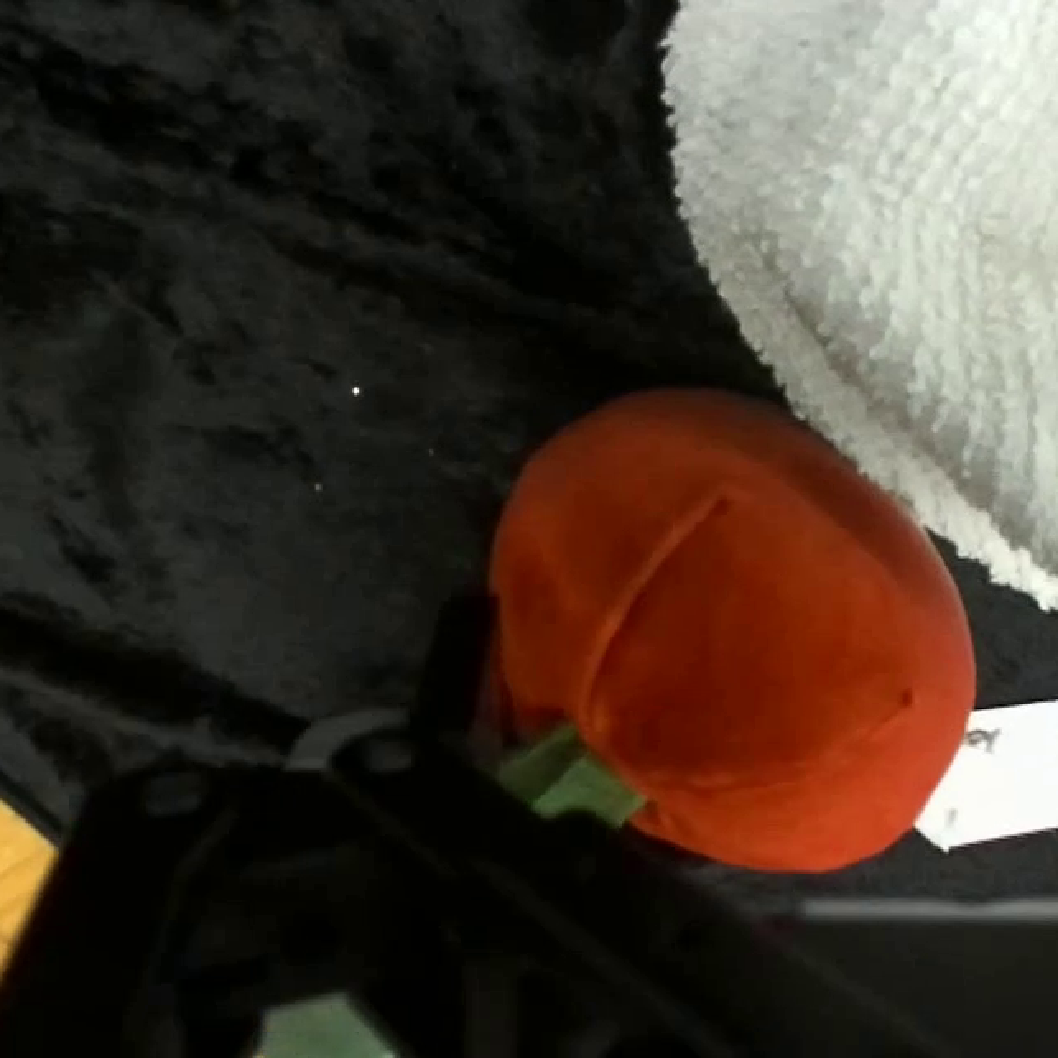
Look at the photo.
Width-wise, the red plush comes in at 58 mm.
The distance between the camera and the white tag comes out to 259 mm.
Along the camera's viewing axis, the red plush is 172 mm out.
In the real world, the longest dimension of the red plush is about 81 mm.
